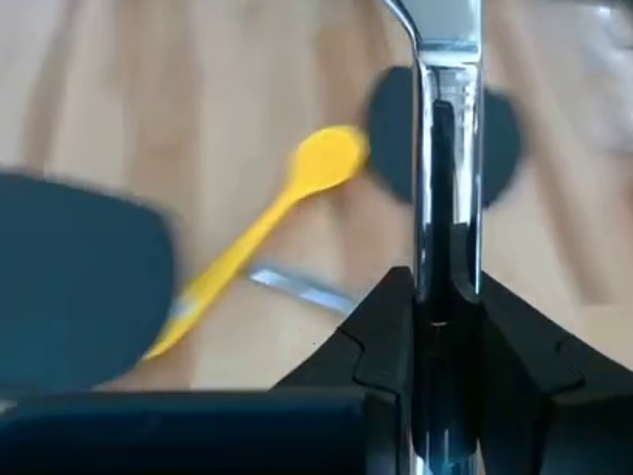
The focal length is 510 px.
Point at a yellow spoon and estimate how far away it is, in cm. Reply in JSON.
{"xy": [329, 157], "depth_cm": 36.1}
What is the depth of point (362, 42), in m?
0.450
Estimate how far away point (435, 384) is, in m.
0.086
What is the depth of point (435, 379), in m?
0.086
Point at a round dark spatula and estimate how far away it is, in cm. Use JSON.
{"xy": [36, 258], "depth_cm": 24.2}
